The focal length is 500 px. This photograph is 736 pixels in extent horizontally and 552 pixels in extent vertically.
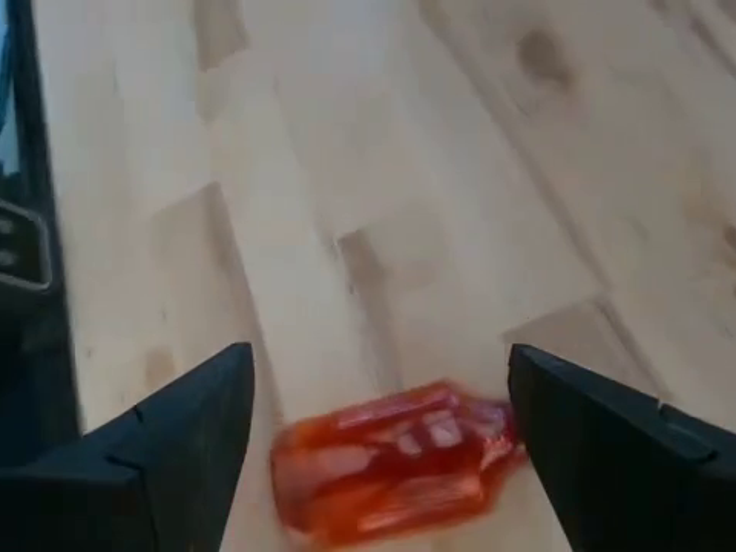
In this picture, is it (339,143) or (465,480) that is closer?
(465,480)

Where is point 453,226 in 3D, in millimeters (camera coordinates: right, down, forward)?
(34, -20, 203)

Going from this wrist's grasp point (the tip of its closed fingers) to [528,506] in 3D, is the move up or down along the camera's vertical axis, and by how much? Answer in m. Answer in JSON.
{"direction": "down", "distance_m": 0.058}

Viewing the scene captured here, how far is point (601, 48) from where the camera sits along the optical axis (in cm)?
21.1

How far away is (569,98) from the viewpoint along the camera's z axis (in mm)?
208

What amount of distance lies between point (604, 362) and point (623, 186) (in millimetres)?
67

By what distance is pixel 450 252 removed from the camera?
20.0cm

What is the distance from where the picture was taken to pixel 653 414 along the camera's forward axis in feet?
0.240

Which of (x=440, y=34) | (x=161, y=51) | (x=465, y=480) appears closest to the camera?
(x=465, y=480)

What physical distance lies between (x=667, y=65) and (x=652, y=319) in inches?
4.09

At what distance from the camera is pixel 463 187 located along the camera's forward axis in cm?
20.7

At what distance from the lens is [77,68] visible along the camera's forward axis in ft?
0.961

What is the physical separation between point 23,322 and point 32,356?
1.7 cm

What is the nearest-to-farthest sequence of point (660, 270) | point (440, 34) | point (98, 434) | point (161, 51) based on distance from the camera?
1. point (98, 434)
2. point (660, 270)
3. point (440, 34)
4. point (161, 51)

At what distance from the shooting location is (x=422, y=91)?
0.226 metres

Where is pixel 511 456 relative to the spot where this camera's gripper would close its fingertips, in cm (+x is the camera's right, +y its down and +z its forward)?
(4.0, 3.6, 4.4)

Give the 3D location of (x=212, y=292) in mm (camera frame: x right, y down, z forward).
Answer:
(-71, 7, 221)

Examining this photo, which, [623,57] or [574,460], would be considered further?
[623,57]

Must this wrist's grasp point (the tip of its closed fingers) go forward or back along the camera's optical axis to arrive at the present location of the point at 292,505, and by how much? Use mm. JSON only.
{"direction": "forward", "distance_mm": 49}

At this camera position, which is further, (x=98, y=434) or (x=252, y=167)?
(x=252, y=167)

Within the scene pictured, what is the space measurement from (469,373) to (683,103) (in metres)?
0.132

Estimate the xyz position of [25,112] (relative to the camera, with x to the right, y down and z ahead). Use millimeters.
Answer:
(-212, -101, 292)

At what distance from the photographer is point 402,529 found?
152mm

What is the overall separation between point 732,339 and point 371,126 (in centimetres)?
15.9

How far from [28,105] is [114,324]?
6.71 inches

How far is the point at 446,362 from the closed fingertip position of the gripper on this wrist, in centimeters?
8.4

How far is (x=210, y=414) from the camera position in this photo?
0.252 feet
